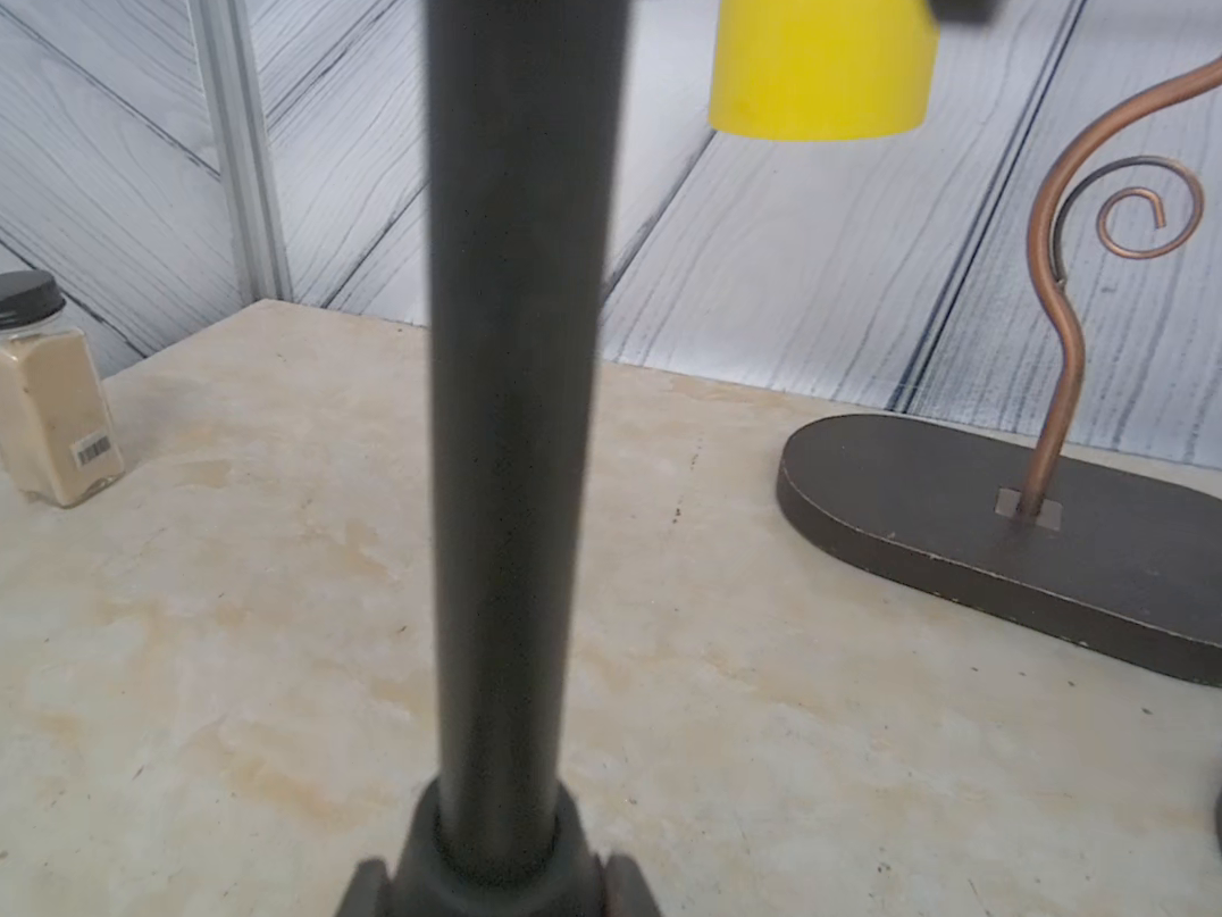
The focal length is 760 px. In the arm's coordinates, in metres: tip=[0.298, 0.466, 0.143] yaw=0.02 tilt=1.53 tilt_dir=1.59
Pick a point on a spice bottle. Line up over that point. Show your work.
Spice bottle: at (32, 363)
Going straight down, the gripper lands: below the picture
Error right in the picture ≈ -0.230 m
Error up in the picture ≈ 0.275 m
Picture right, in the arm's axes = (cos(yaw), sin(yaw)) = (cos(0.02), sin(0.02)) = (1.000, 0.020)
Picture up, in the arm's axes = (-sin(yaw), cos(yaw)) = (-0.020, 1.000)
Move = error right × picture right + error up × picture up = -0.230 × (1.000, 0.020) + 0.275 × (-0.020, 1.000) = (-0.236, 0.270) m
Goal = tip + move = (0.298, 0.466) + (-0.236, 0.270) = (0.062, 0.736) m
Distance to move = √((-0.236)² + 0.270²) = 0.359 m
Lined up before the move (within 0.02 m)? 0.359 ≥ 0.02, so no
